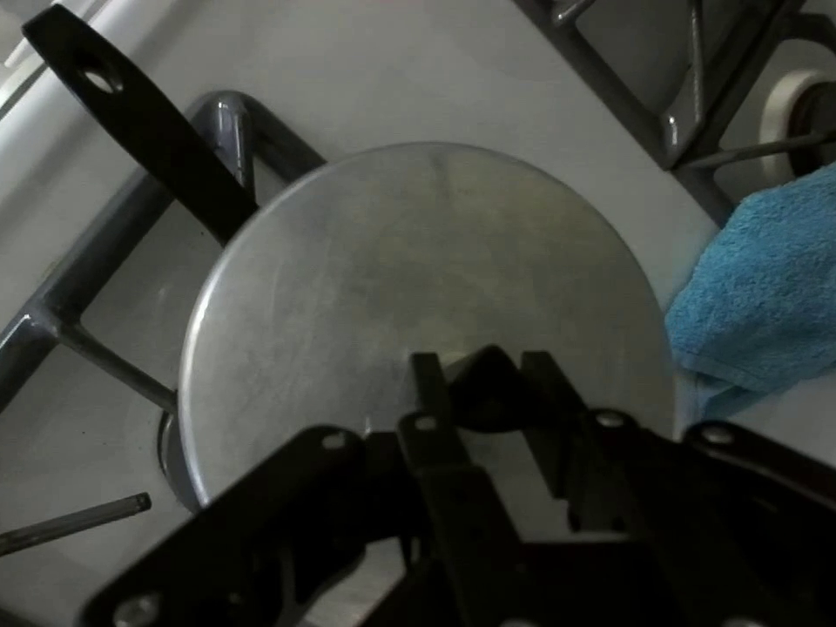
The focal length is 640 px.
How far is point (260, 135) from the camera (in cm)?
29.3
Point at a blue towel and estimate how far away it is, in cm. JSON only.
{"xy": [801, 297], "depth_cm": 37.3}
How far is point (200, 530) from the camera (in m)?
0.096
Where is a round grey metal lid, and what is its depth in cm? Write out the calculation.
Pixel: (429, 249)
Edges: (186, 340), (642, 273)
Apparent span = sqrt((642 - 186)**2 + (340 - 273)**2) = 461 px
Actual span ~ 13.8 cm
Depth = focal length * actual span / apparent span = 640 * 13.8 / 461 = 19.2 cm
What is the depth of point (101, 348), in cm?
25.8
